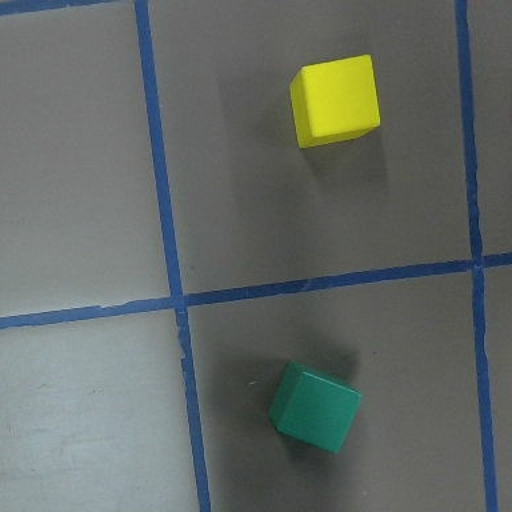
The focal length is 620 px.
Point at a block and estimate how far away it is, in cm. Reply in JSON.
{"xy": [335, 99], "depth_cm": 43.1}
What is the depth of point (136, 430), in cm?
50.8
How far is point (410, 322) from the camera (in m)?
0.500
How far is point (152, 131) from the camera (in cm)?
48.0
